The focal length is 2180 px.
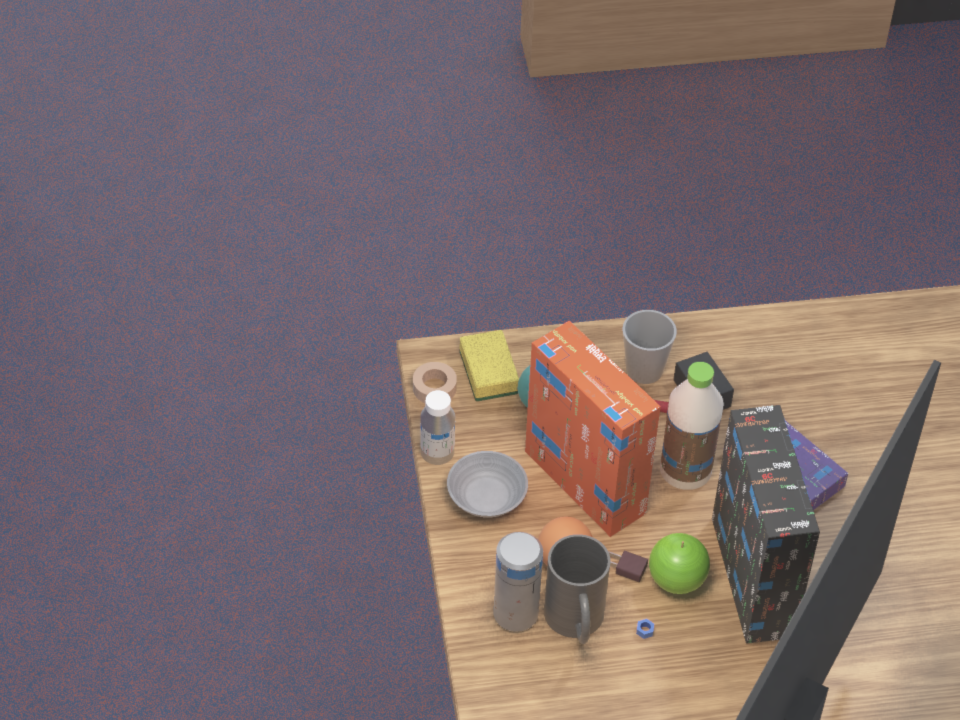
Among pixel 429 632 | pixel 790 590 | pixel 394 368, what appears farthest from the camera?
pixel 394 368

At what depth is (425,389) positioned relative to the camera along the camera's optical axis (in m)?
2.761

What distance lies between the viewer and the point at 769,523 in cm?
239.8

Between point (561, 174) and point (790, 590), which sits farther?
point (561, 174)

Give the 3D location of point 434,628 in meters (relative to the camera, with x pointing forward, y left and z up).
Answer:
(3.657, 0.076, -0.450)

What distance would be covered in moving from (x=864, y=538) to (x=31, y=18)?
2919mm

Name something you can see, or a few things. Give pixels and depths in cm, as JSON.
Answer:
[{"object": "sponge", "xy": [489, 365], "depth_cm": 277.4}, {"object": "plug", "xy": [630, 565], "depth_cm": 259.7}]

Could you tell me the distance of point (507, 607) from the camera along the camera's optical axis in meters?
2.513

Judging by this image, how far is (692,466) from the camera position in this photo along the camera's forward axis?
2655 millimetres

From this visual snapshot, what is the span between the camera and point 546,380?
8.463 feet

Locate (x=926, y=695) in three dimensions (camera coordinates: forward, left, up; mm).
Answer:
(2509, -514, -386)

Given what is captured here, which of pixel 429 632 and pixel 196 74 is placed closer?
pixel 429 632

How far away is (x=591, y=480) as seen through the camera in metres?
2.609

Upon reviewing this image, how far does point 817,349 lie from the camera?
9.329 ft

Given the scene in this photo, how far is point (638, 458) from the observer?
100.56 inches

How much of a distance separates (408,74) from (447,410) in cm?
200.4

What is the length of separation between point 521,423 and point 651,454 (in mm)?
239

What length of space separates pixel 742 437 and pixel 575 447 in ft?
0.736
